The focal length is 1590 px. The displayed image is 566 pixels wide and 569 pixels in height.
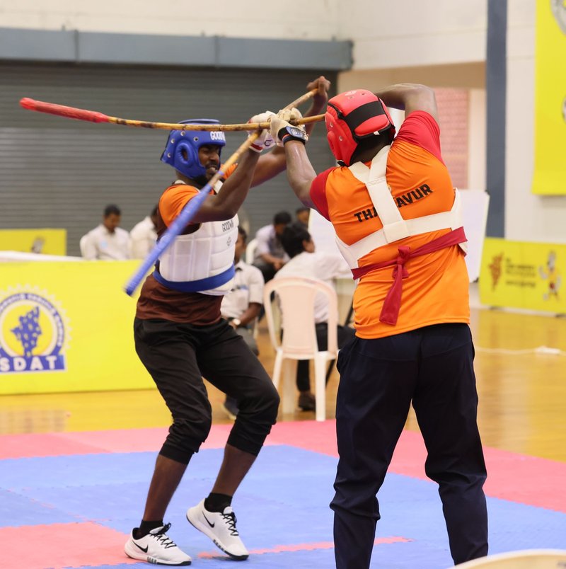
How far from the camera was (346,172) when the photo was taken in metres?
5.50

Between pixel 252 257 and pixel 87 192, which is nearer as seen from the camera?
pixel 252 257

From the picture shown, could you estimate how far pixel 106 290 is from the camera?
543 inches

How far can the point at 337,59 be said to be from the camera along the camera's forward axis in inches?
1083

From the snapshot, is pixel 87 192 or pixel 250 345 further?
pixel 87 192

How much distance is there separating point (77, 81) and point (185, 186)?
64.5 feet

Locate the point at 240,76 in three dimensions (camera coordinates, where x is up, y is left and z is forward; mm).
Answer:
(3613, 730, 27562)

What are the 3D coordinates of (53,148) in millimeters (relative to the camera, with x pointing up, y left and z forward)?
(2260, 3809, 26371)

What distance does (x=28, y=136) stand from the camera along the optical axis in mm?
26057

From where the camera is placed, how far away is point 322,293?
12.5 meters

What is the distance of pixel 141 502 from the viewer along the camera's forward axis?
8426 millimetres

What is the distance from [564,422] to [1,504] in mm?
4919

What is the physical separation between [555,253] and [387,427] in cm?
1654

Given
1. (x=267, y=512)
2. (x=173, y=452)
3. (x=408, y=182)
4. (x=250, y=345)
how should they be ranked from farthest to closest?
(x=250, y=345) > (x=267, y=512) > (x=173, y=452) > (x=408, y=182)

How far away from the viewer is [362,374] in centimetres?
543

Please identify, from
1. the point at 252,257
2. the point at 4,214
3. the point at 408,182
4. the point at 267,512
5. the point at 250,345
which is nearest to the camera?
the point at 408,182

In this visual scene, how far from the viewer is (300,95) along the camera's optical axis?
28.0 metres

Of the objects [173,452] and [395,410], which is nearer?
[395,410]

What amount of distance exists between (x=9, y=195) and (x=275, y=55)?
512cm

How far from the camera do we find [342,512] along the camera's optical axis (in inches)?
215

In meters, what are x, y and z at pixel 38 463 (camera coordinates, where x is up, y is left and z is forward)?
(-1.11, 1.51, 9.82)

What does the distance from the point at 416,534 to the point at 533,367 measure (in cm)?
820

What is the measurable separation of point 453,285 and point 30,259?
9.65m
